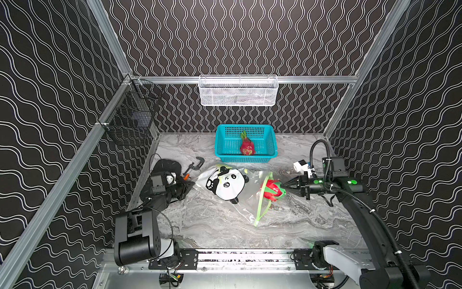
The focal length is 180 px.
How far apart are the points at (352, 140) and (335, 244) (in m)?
0.60
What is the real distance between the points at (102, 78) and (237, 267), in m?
0.98
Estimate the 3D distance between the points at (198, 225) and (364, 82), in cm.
110.6
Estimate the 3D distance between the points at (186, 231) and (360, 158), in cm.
94.3
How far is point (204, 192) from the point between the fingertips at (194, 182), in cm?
7.3
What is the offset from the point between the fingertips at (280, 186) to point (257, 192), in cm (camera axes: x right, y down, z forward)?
-8.2, 3.7, 5.7
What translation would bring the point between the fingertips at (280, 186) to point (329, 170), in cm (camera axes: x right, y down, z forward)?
14.2, -7.1, -8.0
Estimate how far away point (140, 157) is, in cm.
108.8
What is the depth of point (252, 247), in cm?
79.8
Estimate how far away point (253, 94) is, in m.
0.97
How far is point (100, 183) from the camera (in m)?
0.75
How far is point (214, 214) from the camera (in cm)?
88.9
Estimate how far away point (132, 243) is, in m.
0.44
